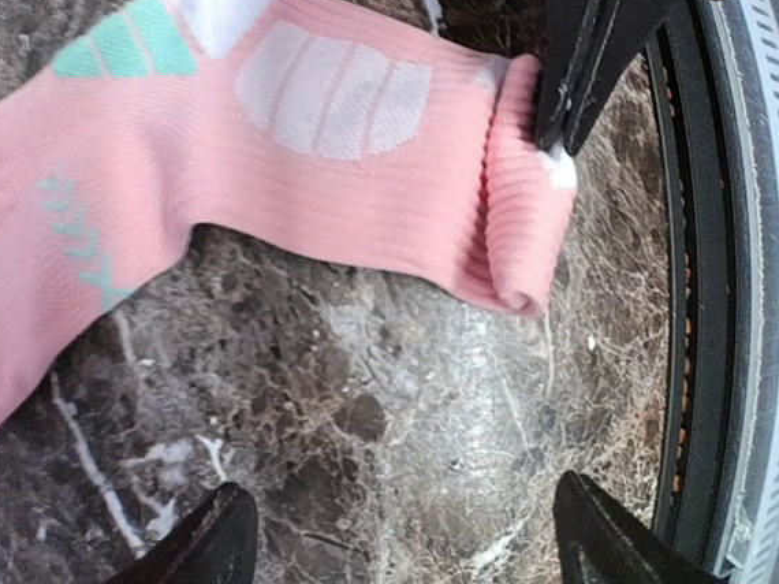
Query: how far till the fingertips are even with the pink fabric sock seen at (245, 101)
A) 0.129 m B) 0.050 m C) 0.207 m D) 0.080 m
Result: D
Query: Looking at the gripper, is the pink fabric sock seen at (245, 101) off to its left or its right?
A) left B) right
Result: A
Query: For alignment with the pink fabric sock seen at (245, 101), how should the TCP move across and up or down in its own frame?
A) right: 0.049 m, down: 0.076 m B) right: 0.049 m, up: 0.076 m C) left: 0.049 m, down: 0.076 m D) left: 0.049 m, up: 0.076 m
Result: D
